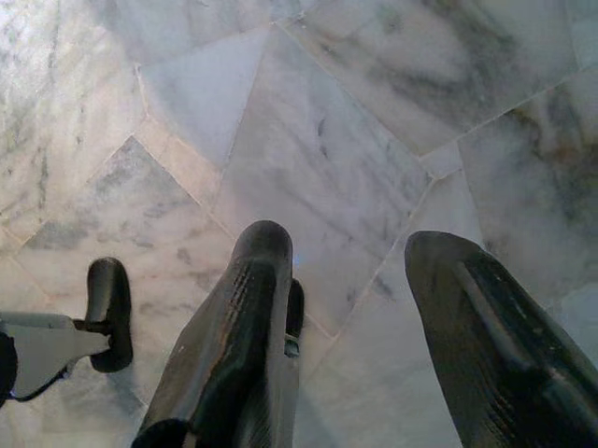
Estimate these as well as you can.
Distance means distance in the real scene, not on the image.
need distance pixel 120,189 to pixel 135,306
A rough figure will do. It's about 211 mm.
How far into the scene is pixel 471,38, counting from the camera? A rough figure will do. It's 644 mm away.
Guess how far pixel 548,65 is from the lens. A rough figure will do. Looks like 639 mm.
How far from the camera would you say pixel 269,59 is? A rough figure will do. It's 658 mm away.
